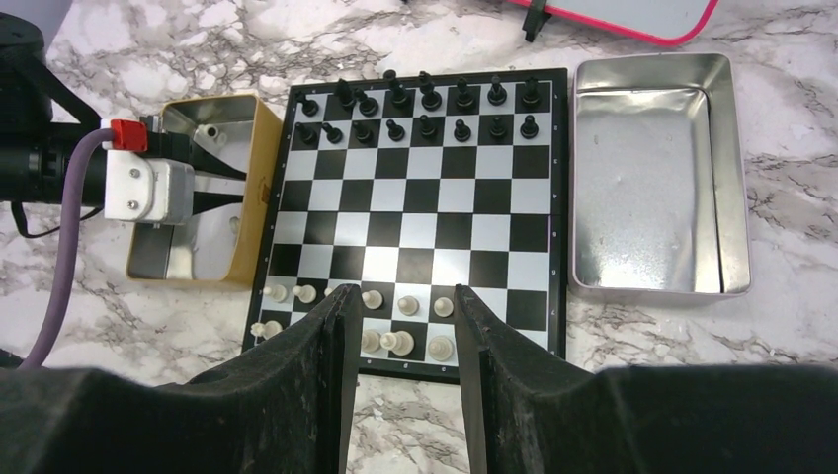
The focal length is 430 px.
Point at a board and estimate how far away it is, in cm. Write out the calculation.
Location: (420, 214)
Endpoints: (403, 377), (409, 78)
Span in the image = √((409 − 403)² + (377 − 78)²) = 299 px
Actual span ≈ 27.9 cm
Distance from the camera = focal length × actual span ÷ span in the image = 430 × 27.9 ÷ 299 = 40.1 cm
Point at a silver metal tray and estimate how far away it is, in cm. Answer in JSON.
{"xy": [658, 211], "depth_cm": 34.8}
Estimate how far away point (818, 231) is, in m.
0.321
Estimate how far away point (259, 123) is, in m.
0.415
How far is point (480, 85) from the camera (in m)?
0.401
